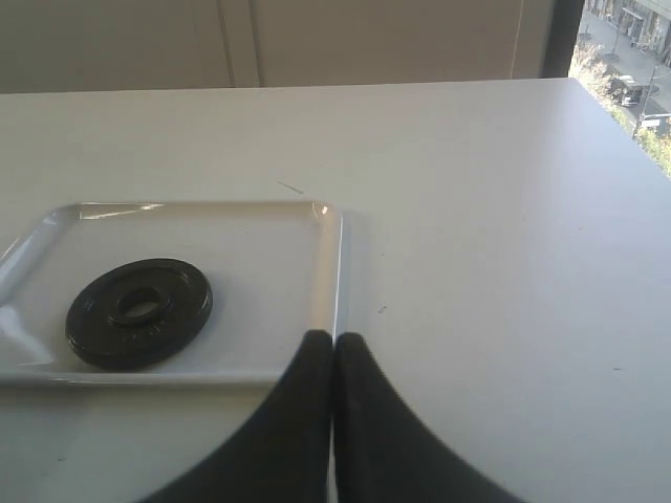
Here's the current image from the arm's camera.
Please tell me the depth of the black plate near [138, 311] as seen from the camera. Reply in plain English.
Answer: About 14.4 inches from the camera.
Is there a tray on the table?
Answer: Yes, there is a shallow tray on the left side of the table.
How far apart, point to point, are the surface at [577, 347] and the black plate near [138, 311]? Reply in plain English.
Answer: Approximately 11.6 inches.
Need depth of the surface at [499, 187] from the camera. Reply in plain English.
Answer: About 19.5 inches.
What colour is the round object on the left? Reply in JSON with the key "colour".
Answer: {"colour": "black"}
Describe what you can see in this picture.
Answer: A pale tabletop fills most of the view, with a shallow light-coloured tray on its left side holding a dark round object with a raised ring in the middle. Dark, pointed gripper fingers reach in from the bottom. Beyond the far edge is a beige surface, and a bit of an outdoor street scene shows at the top right.
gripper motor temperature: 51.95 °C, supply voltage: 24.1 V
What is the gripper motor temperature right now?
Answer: The gripper motor temperature is 51.95 °C.
